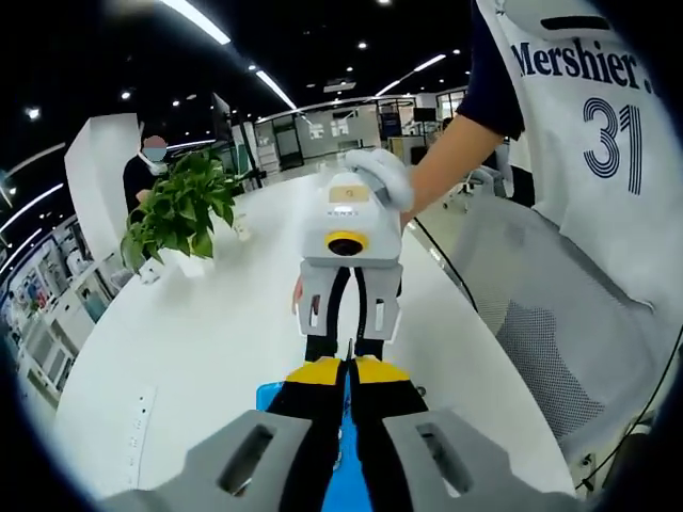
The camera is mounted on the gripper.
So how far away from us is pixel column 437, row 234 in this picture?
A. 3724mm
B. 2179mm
B. 2179mm
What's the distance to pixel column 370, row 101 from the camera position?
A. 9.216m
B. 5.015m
B. 5.015m
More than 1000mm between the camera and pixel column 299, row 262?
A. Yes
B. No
B. No
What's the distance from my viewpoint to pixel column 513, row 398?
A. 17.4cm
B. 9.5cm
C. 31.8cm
A. 17.4cm
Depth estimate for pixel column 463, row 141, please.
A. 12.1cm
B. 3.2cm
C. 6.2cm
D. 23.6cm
D. 23.6cm
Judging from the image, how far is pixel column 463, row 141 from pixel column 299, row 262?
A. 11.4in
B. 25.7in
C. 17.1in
C. 17.1in
